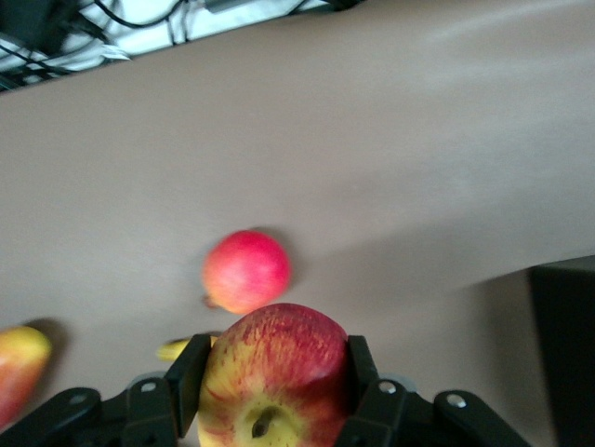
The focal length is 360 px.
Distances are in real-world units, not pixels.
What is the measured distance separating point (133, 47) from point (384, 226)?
12.81 inches

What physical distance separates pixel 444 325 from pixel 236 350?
30.7 cm

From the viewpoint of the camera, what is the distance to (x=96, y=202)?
368 mm

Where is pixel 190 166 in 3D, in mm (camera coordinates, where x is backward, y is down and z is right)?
(-371, -63, -114)

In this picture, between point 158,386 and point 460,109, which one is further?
point 460,109

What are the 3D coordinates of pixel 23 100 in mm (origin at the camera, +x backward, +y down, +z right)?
(-367, -131, -284)

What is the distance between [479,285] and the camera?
0.380 metres

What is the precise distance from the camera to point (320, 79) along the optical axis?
14.77 inches

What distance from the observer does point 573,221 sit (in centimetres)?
38.3

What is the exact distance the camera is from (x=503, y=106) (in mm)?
380

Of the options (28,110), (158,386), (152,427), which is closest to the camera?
(152,427)

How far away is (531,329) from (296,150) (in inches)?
12.39

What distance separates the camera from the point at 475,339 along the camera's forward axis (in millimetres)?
380

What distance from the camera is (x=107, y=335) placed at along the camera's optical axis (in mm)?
369

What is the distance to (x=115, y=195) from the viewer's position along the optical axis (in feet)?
1.210

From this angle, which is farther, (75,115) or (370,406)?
(75,115)

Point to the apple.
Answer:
(274, 372)

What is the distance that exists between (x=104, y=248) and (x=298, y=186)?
8.25 inches
